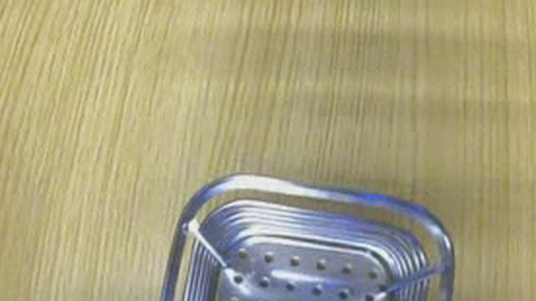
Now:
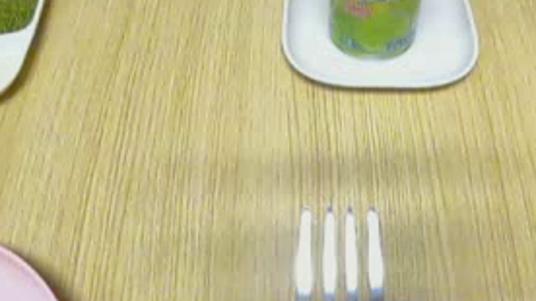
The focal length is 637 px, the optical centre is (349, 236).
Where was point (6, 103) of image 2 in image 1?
out of view
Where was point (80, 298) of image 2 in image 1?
out of view
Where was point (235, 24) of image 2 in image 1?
out of view
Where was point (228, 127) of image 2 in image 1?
out of view
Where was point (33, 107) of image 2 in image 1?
out of view
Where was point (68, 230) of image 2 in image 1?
out of view
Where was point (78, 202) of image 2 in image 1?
out of view
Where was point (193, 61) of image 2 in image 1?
out of view
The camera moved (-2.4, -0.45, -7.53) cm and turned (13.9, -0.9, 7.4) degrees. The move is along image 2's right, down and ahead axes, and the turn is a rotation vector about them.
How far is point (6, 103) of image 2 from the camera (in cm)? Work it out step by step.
In image 1: out of view, so can't triangulate
Depth by eye ≈ 41.1 cm
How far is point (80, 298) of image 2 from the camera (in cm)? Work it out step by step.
In image 1: out of view, so can't triangulate
Depth by eye ≈ 34.4 cm
